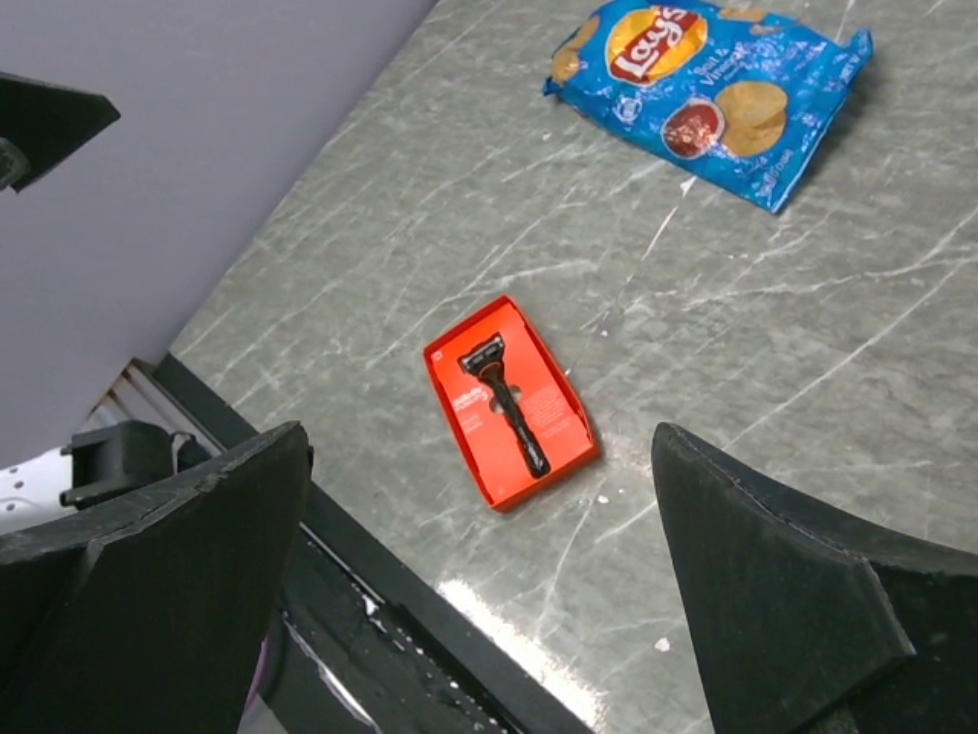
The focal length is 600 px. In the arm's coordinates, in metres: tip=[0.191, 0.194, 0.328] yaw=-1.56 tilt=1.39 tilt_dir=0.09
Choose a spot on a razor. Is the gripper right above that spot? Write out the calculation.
Razor: at (483, 363)
Spot straight below the gripper: (693, 597)
Error right in the picture ≈ -0.150 m
Error up in the picture ≈ 0.201 m
Picture right, in the arm's axes = (cos(yaw), sin(yaw)) = (cos(-1.56), sin(-1.56)) = (0.011, -1.000)
Picture up, in the arm's axes = (-sin(yaw), cos(yaw)) = (1.000, 0.011)
Move = error right × picture right + error up × picture up = -0.150 × (0.011, -1.000) + 0.201 × (1.000, 0.011) = (0.199, 0.152) m
Goal = tip + move = (0.191, 0.194) + (0.199, 0.152) = (0.390, 0.346) m
Distance to move = √(0.199² + 0.152²) = 0.250 m
Lined up (within 0.02 m)? 0.250 ≥ 0.02, so no
